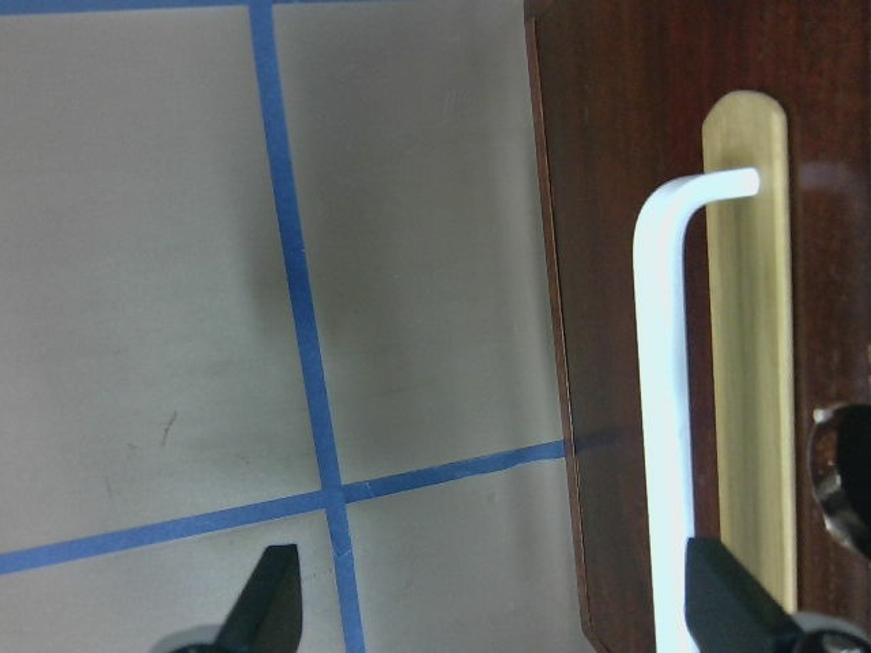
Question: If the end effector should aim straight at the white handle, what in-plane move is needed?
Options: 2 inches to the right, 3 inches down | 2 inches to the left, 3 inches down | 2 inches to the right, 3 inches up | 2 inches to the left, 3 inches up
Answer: 2 inches to the right, 3 inches up

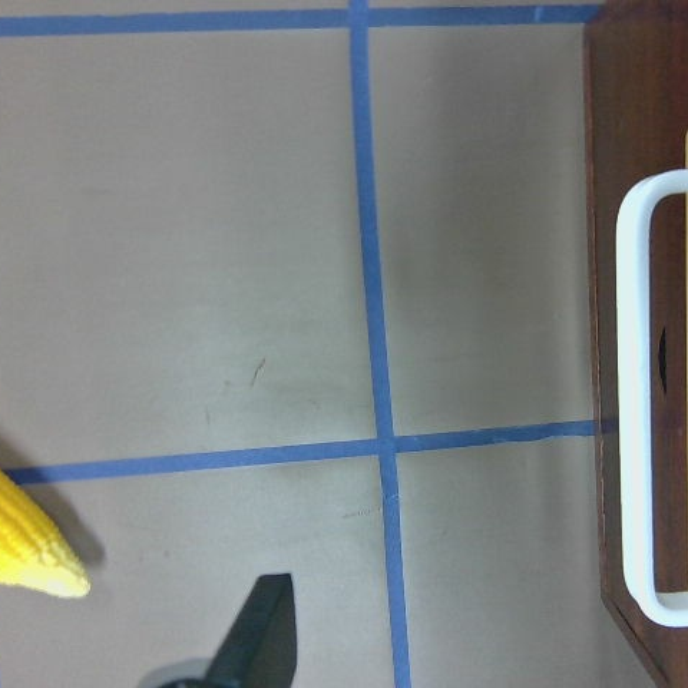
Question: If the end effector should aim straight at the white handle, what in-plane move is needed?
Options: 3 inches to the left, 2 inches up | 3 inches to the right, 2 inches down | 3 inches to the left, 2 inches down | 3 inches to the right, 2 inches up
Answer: 3 inches to the right, 2 inches down

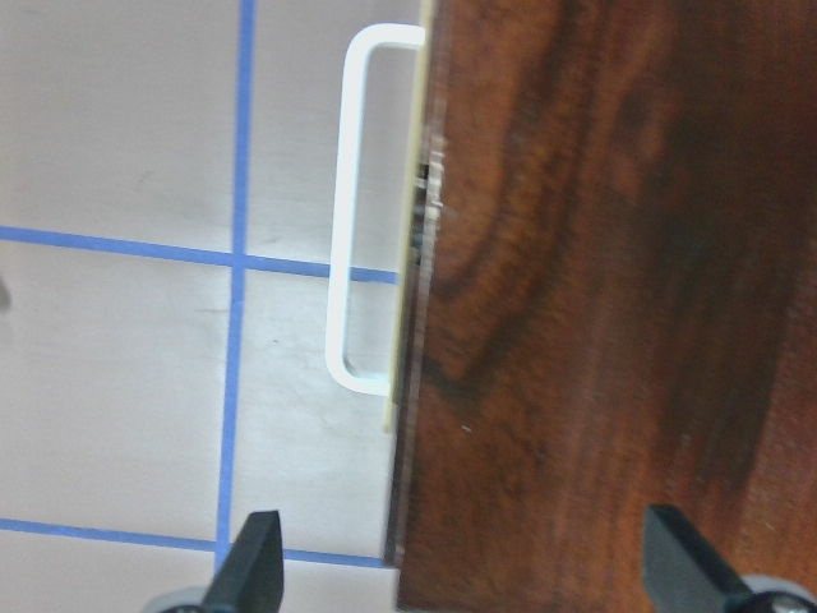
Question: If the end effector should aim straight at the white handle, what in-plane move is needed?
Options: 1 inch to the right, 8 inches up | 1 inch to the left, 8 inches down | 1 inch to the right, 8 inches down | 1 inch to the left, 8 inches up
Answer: 1 inch to the left, 8 inches up

